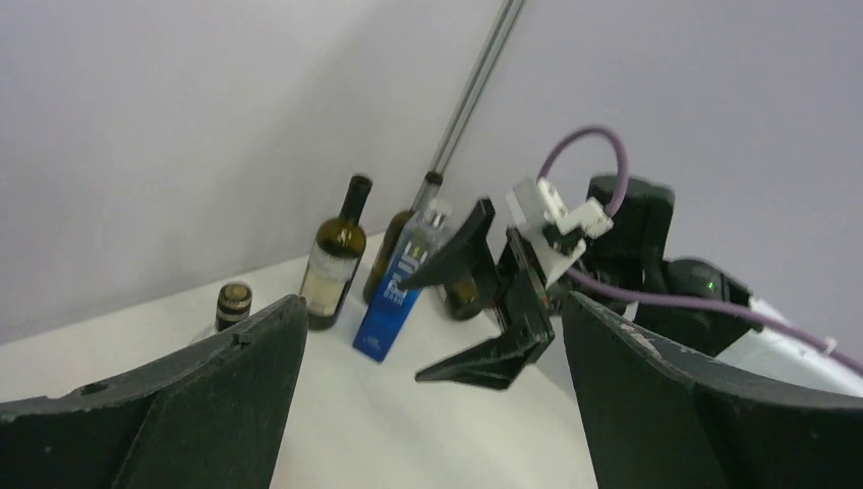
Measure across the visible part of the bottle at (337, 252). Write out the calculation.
Physical size: about 6.8 cm
Endpoints: (314, 243), (358, 261)
Size in pixels = sqrt((358 - 314)^2 + (261 - 243)^2) = 48 px
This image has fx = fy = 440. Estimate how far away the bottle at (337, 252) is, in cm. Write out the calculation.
Distance from the camera = focal length * physical size / size in pixels = 440 * 6.8 / 48 = 62.3 cm
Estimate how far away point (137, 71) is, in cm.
46.5
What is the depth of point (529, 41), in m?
0.79
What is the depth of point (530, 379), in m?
0.84
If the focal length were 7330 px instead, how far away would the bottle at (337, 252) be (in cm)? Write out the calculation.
Distance from the camera = focal length * physical size / size in pixels = 7330 * 6.8 / 48 = 1038.4 cm
